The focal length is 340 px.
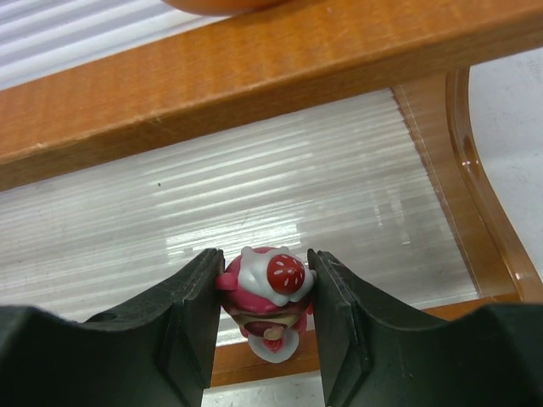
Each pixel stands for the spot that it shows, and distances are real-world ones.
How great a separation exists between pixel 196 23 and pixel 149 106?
0.025 m

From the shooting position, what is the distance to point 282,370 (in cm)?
15.7

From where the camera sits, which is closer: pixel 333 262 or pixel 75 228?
pixel 333 262

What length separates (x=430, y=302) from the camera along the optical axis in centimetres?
17.8

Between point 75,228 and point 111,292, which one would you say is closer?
point 111,292

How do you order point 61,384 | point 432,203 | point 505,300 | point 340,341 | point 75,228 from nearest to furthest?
point 61,384 < point 340,341 < point 505,300 < point 432,203 < point 75,228

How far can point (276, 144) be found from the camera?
0.797 feet

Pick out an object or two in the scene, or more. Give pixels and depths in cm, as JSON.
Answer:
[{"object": "bottom tier", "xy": [339, 195], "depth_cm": 21.6}, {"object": "red-pink strawberry cupcake toy", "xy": [276, 273], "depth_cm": 11.1}]

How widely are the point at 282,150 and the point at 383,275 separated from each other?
0.109 m

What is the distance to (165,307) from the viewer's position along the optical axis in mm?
80

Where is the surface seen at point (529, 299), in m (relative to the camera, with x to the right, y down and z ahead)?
(0.108, 0.041, 0.138)

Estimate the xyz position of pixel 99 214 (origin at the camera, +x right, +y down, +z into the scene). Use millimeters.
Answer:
(-128, 9, 251)

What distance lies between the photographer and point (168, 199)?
0.243 metres

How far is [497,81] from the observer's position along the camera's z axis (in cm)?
23.0

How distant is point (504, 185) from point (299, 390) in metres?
0.168

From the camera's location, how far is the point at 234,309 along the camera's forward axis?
0.401 ft

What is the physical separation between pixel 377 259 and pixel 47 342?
0.179 m

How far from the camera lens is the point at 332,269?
11.5 cm
